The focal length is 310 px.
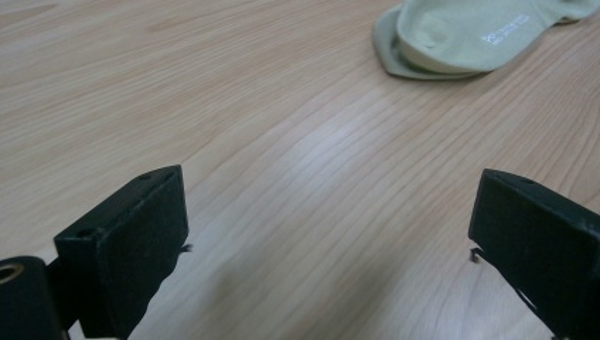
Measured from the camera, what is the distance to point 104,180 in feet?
0.434

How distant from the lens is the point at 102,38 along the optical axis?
0.591 ft

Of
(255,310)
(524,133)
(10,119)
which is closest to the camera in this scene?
(255,310)

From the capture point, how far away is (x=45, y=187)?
0.421 ft

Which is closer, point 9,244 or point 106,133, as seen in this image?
point 9,244

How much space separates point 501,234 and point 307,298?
68 mm

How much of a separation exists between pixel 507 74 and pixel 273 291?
0.191 metres

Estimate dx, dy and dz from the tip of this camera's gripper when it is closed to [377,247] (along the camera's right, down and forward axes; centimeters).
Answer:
(2.2, 2.4, 1.3)

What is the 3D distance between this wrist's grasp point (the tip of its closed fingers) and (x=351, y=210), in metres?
0.026

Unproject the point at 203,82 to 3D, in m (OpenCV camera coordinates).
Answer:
(-0.053, -0.048, 0.167)

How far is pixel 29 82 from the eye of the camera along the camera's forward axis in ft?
0.517

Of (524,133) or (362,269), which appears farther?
(524,133)

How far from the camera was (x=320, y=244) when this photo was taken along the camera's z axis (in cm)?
12.5

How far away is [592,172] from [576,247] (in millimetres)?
133

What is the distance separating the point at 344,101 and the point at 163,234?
0.394 feet

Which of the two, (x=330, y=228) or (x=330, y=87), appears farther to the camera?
(x=330, y=87)

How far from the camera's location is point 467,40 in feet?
0.623

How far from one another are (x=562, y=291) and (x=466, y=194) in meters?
0.082

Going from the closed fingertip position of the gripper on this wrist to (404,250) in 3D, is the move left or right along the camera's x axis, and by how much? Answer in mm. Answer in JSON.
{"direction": "right", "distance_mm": 33}

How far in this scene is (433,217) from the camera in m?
0.135

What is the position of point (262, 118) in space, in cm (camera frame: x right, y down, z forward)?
(-1.9, -2.7, 15.7)

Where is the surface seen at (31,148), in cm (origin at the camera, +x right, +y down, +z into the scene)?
(-12.1, -1.0, 13.8)

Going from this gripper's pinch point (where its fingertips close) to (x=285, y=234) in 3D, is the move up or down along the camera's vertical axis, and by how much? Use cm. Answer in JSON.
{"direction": "down", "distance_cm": 1.9}

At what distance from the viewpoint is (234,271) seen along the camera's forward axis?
4.60 inches

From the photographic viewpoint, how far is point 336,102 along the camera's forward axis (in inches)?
6.56

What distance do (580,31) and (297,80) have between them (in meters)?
0.217

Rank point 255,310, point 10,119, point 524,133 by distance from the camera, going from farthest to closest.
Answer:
point 524,133 → point 10,119 → point 255,310
